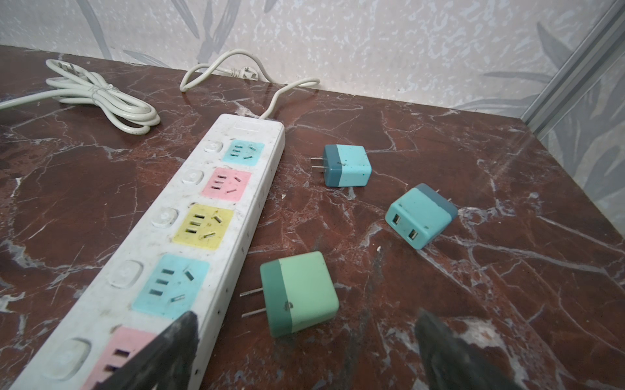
In a re-render with exponential distance fog, which would show stronger contrast, the two-tone teal plug seen at (x=346, y=168) or the long white power strip? Return JSON. Answer: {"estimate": "the long white power strip"}
Which direction, left or right, would the long white power strip need to go to end up on the other side of the two-tone teal plug seen at (x=346, y=168) as seen by the camera? Return JSON. Answer: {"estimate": "right"}
Consider two statements: the long white power strip is to the right of the two-tone teal plug seen at (x=346, y=168), and the long white power strip is to the left of the two-tone teal plug seen at (x=346, y=168). Which statement holds, the first claim or the second claim? Return JSON. Answer: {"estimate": "the second claim"}
In pixel coordinates with the origin at the top-left and y increasing downward, which has the smaller y value: the two-tone teal plug seen at (x=346, y=168) or the long white power strip? Return JSON. Answer: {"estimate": "the two-tone teal plug"}
